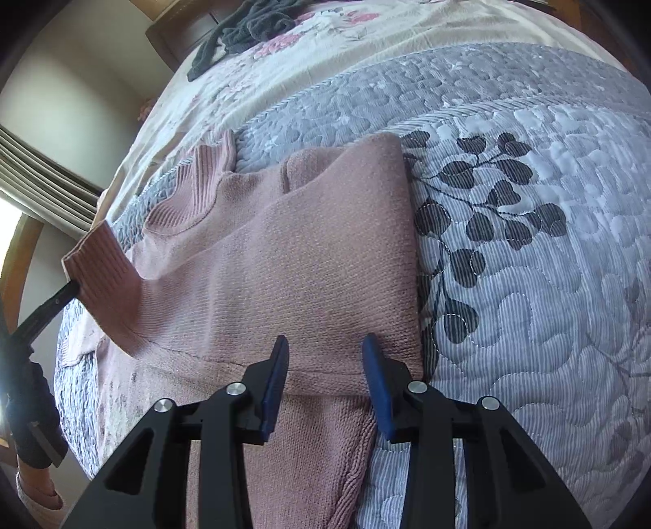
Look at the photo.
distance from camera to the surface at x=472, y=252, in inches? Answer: The depth is 4.3 inches.
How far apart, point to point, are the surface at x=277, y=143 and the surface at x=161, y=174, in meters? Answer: About 0.313 meters.
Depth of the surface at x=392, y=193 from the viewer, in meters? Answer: That's 0.129 meters.
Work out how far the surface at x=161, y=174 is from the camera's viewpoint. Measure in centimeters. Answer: 38.7 centimeters from the camera.
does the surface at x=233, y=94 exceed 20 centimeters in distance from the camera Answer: yes
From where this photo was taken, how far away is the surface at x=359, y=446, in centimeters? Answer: Depth: 9.9 centimeters.
